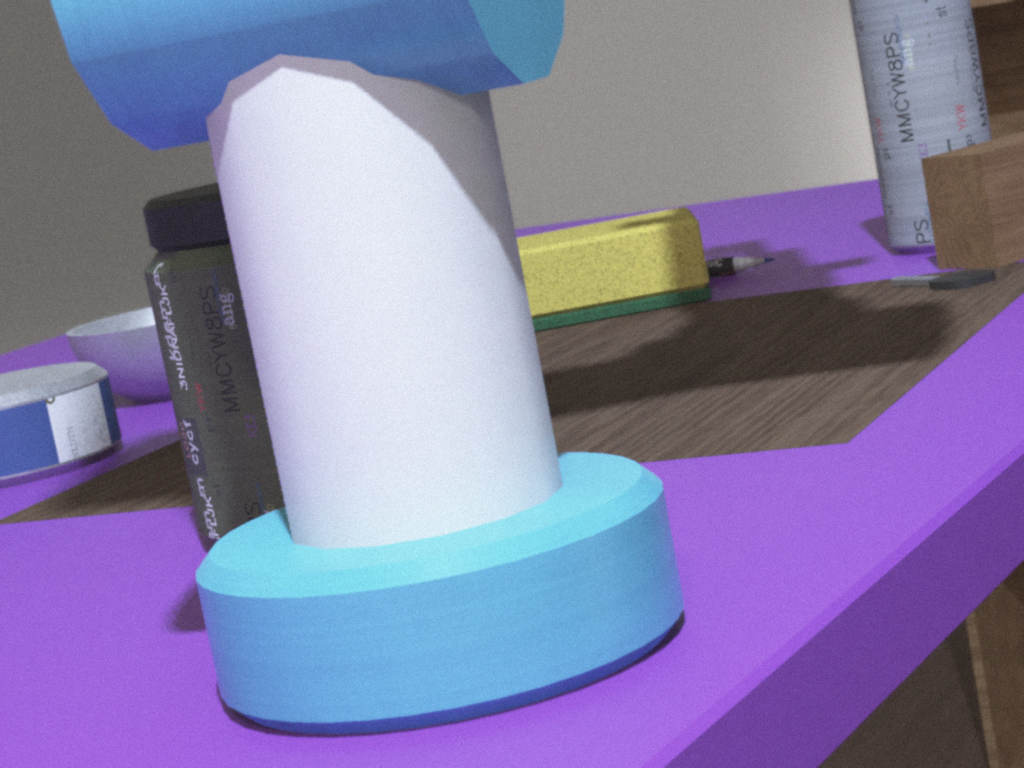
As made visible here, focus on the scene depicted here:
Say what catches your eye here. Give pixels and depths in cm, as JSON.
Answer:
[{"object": "key", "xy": [948, 280], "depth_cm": 93.9}]

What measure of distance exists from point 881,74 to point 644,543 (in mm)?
593

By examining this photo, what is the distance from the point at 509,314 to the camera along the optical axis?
0.501 meters

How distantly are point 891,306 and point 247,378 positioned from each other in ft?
1.132

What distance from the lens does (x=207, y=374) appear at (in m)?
0.669

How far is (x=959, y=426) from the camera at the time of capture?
675 millimetres

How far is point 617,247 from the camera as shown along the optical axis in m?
1.036

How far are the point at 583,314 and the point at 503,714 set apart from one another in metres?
0.571

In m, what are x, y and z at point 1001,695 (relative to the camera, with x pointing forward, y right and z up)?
(2.440, 0.510, -0.324)

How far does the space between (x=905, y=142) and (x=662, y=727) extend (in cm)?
64.0

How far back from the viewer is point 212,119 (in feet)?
1.631

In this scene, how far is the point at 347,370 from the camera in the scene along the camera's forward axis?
489mm

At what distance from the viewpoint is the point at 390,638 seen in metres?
0.475

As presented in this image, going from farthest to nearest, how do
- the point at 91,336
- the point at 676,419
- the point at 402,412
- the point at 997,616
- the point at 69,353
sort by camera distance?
the point at 997,616 → the point at 69,353 → the point at 91,336 → the point at 676,419 → the point at 402,412

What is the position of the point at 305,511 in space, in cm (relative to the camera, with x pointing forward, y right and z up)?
(50.5, -4.5, -2.7)

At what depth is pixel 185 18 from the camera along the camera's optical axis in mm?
477

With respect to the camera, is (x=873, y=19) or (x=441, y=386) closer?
(x=441, y=386)

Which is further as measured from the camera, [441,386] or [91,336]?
[91,336]
